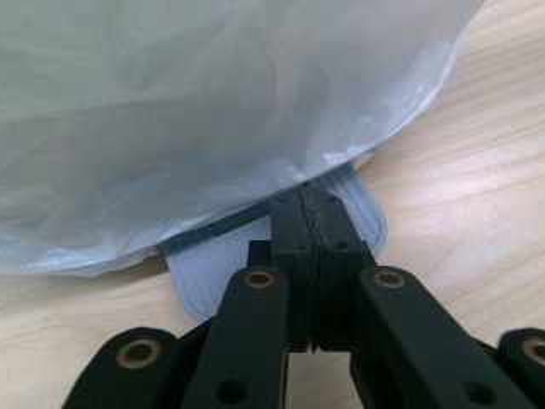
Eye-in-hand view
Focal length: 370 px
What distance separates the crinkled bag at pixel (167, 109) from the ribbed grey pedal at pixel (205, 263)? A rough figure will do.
5 cm.
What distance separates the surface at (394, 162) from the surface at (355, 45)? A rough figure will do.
7 cm.
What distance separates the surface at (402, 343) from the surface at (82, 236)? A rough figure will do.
8 cm.
